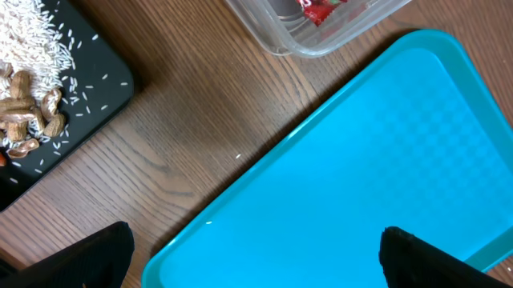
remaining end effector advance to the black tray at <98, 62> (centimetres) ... 16.4
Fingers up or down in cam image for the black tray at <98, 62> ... up
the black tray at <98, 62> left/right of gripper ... left
